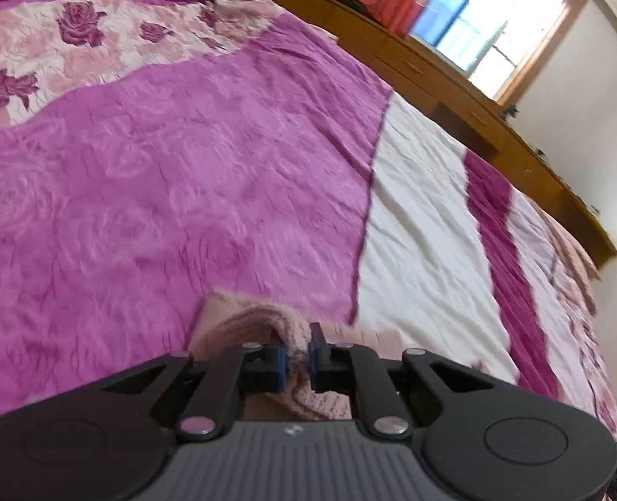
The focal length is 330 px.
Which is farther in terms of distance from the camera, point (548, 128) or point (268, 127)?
point (548, 128)

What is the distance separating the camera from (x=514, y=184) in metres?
2.12

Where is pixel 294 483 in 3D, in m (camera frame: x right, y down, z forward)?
(-0.002, 0.039, 0.045)

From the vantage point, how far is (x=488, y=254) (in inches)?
23.57

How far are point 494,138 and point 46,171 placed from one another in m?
2.50

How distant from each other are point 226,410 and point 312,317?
216mm

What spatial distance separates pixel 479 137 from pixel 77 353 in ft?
8.17

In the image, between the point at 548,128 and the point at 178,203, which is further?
the point at 548,128

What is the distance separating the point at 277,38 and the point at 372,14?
4.993 ft

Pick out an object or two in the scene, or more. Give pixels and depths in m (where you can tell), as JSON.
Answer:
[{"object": "low wooden cabinet", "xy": [445, 78], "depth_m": 1.861}, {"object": "small pale pink knitted garment", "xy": [241, 327]}, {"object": "bedspread", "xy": [156, 198], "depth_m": 0.268}]

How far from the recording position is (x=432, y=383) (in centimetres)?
7.5

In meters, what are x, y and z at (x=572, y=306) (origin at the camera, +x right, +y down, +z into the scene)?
(0.809, 0.172, 0.761)

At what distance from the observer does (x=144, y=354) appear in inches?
7.11

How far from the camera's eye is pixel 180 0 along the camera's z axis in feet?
2.26

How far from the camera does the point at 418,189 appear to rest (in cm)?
61.1

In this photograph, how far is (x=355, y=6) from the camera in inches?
67.99

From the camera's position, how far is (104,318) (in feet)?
0.59
